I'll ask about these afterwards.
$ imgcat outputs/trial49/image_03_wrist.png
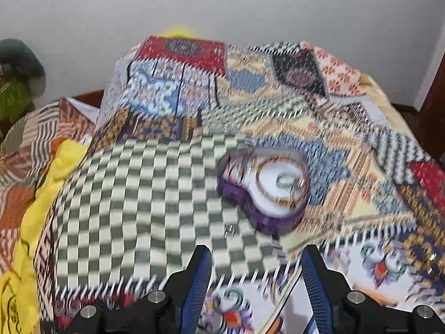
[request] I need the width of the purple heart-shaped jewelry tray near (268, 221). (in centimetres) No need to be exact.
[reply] 9 centimeters
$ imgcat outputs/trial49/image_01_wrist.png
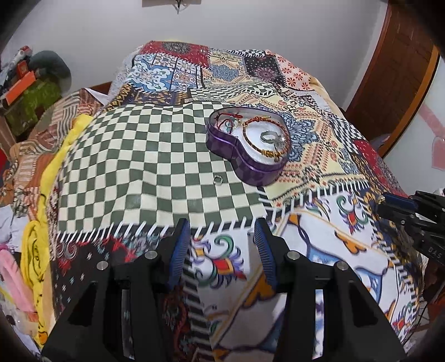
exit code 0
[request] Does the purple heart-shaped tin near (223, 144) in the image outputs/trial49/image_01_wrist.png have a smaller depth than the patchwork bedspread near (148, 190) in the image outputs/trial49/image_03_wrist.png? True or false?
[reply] True
